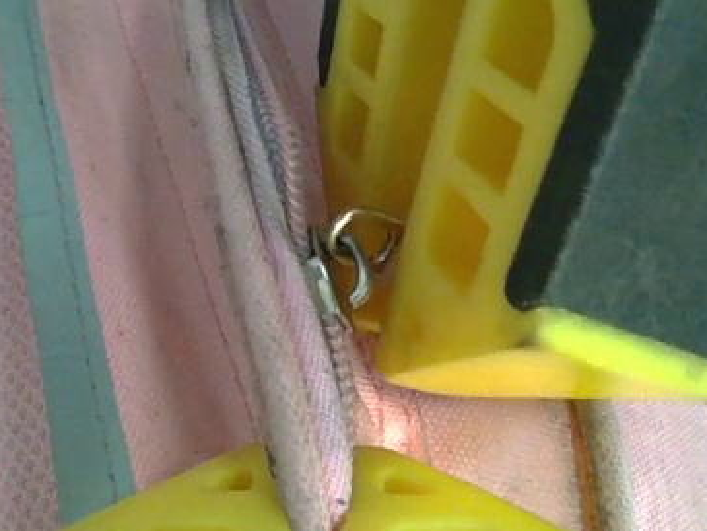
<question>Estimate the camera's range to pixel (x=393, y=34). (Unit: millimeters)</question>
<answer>approximately 94 millimeters</answer>
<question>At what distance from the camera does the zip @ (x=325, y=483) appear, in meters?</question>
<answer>approximately 0.077 meters</answer>
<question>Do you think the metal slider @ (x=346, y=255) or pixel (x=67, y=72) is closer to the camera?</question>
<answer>the metal slider @ (x=346, y=255)</answer>
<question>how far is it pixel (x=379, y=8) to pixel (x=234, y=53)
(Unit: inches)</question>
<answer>approximately 0.9 inches</answer>
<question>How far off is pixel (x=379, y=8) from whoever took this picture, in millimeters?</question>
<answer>approximately 98 millimeters</answer>
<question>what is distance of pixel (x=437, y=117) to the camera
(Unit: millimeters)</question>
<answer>approximately 84 millimeters</answer>
